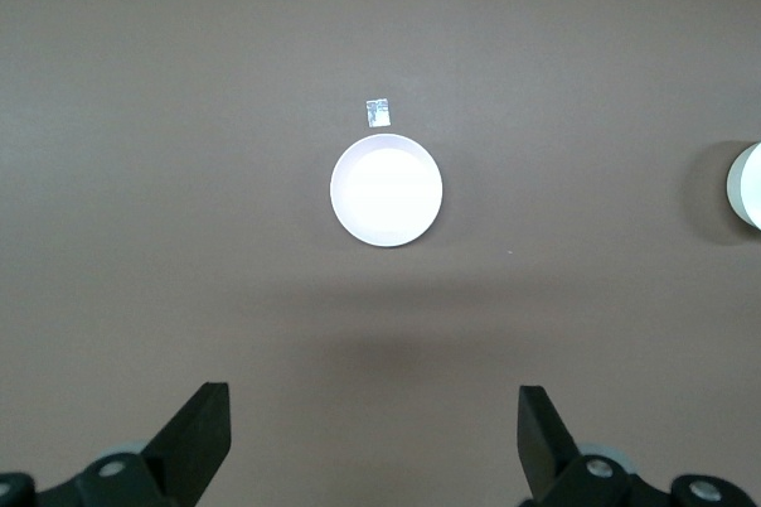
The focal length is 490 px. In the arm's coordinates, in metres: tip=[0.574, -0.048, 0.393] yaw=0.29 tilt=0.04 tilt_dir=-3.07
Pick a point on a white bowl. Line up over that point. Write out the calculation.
White bowl: at (384, 182)
Spot straight below the gripper: (411, 237)
Offset right in the picture ~ -0.029 m
Offset up in the picture ~ 0.062 m
Picture right, in the arm's axes = (cos(yaw), sin(yaw)) = (cos(0.29), sin(0.29)) = (0.958, 0.286)
Picture up, in the arm's axes = (-sin(yaw), cos(yaw)) = (-0.286, 0.958)
Move = offset right * picture right + offset up * picture up = -0.029 * (0.958, 0.286) + 0.062 * (-0.286, 0.958) = (-0.046, 0.051) m
New position = tip + move = (0.574, -0.048) + (-0.046, 0.051) = (0.528, 0.003) m
Length of the move = sqrt((-0.046)**2 + 0.051**2) = 0.069 m
Lined up already (within 0.02 m)? 0.069 >= 0.02, so no
